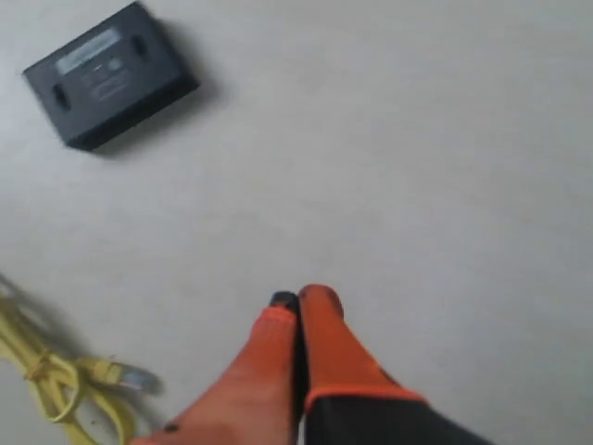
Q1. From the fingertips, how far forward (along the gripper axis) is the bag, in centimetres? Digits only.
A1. no bag visible

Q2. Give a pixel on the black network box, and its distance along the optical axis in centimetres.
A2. 109,75, 25.7cm

